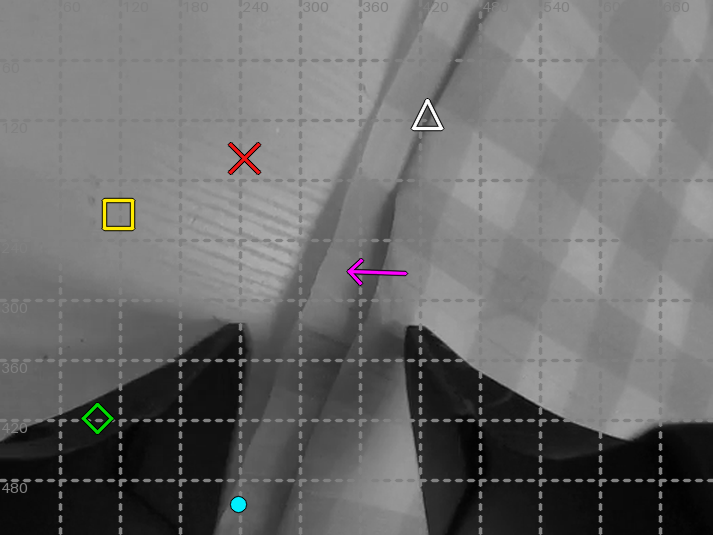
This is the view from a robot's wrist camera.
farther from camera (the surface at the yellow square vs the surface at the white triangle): the surface at the white triangle
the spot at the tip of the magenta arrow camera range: 6 inches
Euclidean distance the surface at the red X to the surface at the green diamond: 3 inches
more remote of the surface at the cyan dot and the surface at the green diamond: the surface at the cyan dot
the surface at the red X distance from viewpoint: 6 inches
